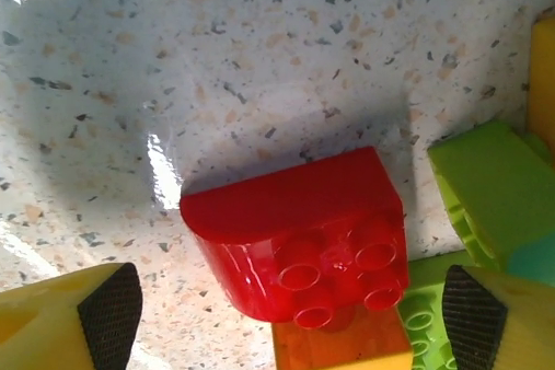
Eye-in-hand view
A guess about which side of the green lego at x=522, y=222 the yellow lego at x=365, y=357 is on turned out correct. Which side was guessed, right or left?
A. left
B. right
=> A.
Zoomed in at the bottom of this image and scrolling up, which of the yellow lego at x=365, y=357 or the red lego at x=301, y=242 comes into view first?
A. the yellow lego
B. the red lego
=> A.
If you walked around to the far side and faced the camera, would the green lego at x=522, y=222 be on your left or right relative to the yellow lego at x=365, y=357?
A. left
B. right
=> A.
